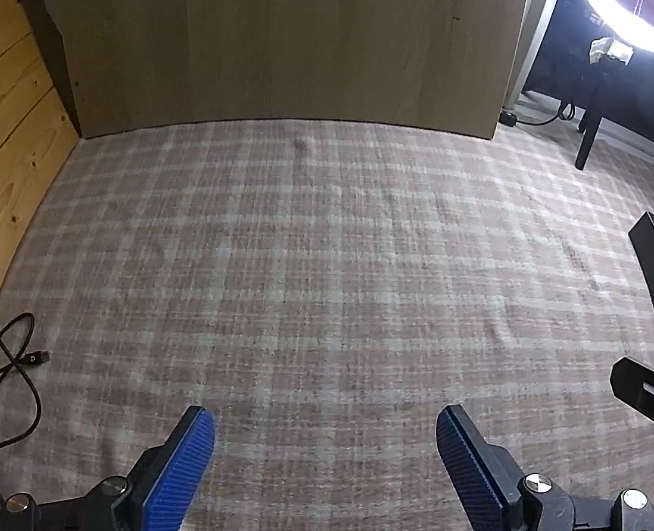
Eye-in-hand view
Check whether the distance from the camera to the spot at <296, 317> exceeds 10 centimeters.
yes
How far back from the lens is the plaid cloth at <332, 278>? No need to be exact. Reply in plain English.
The depth is 31 centimeters.
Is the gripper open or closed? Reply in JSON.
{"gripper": "open"}
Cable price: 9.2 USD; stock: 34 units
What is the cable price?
9.2 USD
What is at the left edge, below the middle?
It is a black cable with a connector on its end.
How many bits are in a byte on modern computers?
Eight bits
What's the camera depth reading for the wooden board at <291, 15>? No need to be exact. Reply in plain English.
I'd estimate 35 centimeters.
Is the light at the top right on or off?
Switched on
